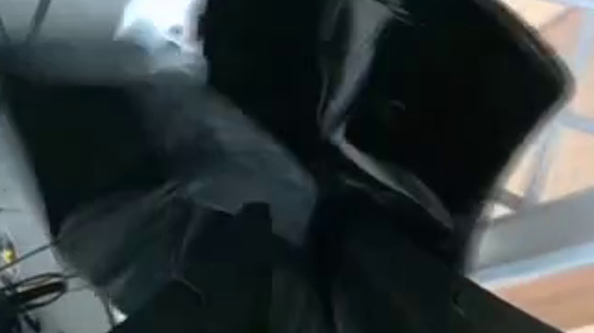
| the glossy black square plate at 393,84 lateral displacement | right by 1.5 centimeters |
